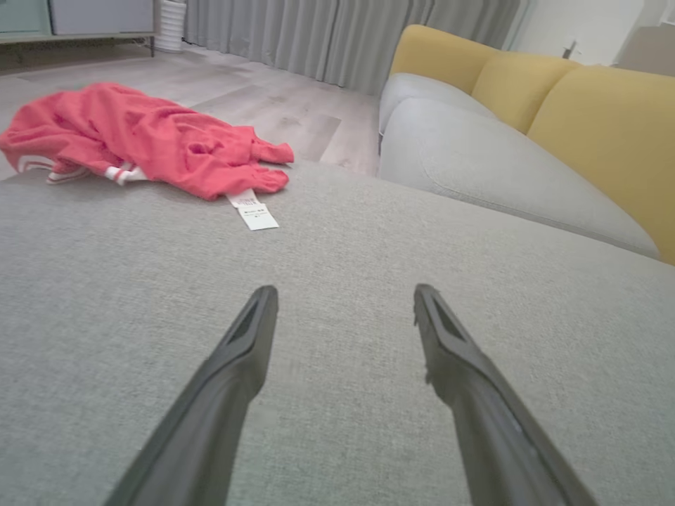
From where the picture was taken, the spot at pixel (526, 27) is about 274.9 centimeters away.
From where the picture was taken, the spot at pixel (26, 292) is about 19.6 centimeters away.
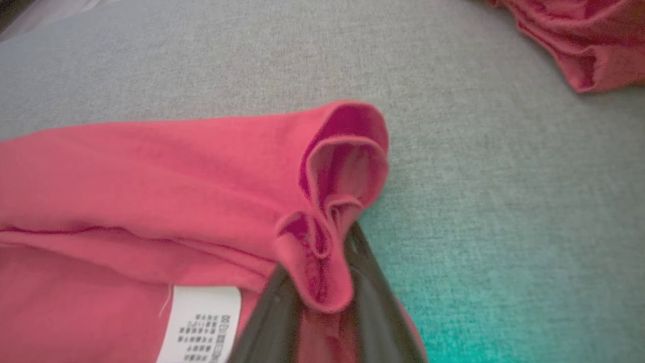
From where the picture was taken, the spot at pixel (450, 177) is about 10.2 centimeters away.
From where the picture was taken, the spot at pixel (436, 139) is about 11.1 centimeters away.
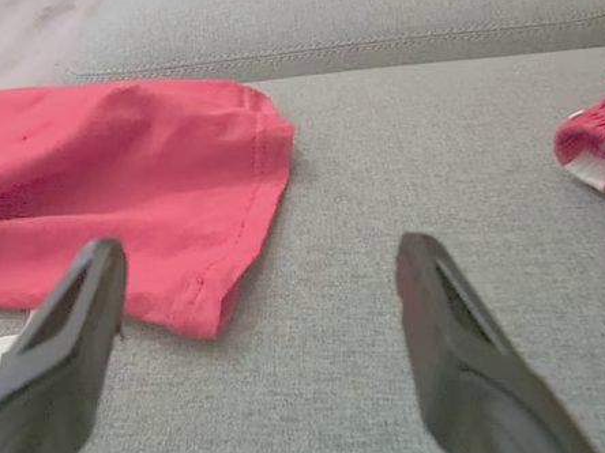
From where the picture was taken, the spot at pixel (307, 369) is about 21.4 centimeters away.
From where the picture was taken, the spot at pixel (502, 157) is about 30.5 centimeters away.
